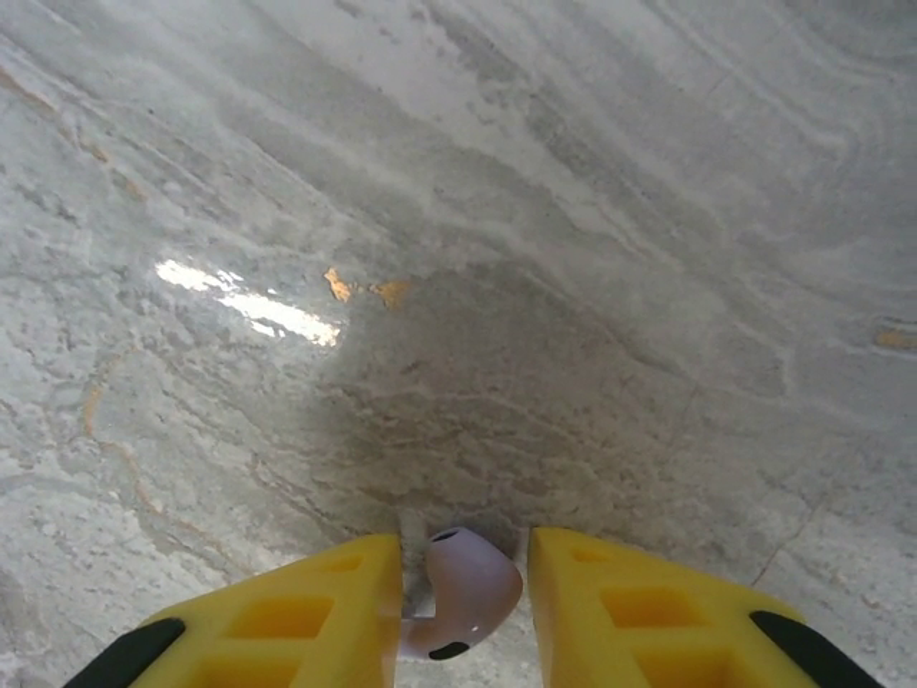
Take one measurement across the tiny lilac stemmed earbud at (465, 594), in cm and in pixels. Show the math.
Real size ≈ 1.9 cm
Edge pixels: (444, 658), (484, 540)
Apparent size = √((484 − 444)² + (658 − 540)²) = 125 px
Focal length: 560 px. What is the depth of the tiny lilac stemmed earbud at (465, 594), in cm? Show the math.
Depth = focal length × real size ÷ apparent size = 560 × 1.9 ÷ 125 = 8.5 cm
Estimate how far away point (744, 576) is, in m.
0.09
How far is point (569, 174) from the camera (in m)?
0.07
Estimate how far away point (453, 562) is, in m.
0.09
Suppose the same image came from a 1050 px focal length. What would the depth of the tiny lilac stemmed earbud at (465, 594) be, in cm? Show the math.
Depth = focal length × real size ÷ apparent size = 1050 × 1.9 ÷ 125 = 16.0 cm
